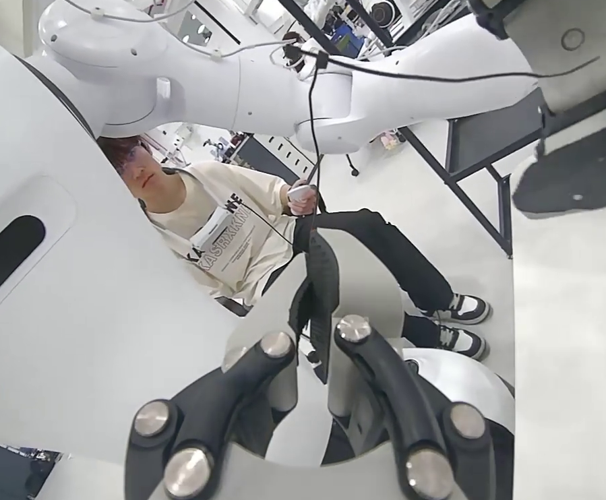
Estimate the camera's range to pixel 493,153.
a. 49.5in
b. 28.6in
b

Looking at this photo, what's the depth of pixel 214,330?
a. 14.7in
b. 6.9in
a

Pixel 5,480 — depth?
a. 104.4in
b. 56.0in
a

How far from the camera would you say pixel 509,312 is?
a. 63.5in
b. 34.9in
b

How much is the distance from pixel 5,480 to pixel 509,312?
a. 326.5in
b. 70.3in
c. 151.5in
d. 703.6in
c

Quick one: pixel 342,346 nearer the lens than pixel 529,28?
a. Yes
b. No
a

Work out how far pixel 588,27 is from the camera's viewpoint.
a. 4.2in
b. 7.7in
a

